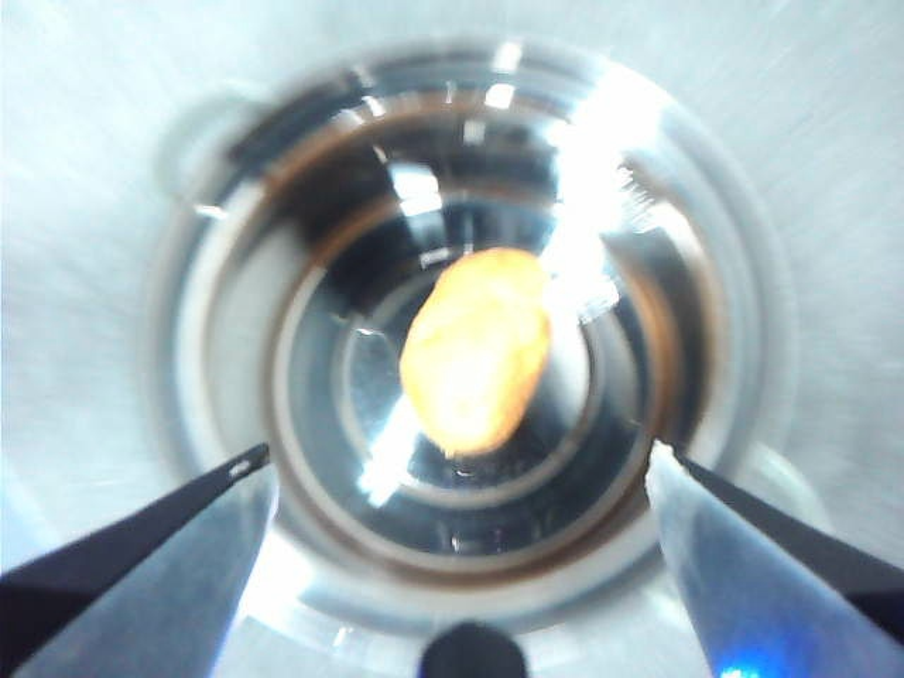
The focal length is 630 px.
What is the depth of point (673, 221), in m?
0.257
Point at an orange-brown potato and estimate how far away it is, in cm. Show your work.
Location: (478, 351)
Endpoints: (436, 444), (519, 249)
Span in the image = sqrt((519 - 436)^2 + (444 - 249)^2) = 212 px
True span ≈ 9.2 cm
Distance from the camera = focal length * true span / span in the image = 630 * 9.2 / 212 = 27.3 cm
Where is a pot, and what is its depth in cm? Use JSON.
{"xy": [185, 326], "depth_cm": 25.0}
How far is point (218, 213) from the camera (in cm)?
26.4
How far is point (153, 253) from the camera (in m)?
0.399
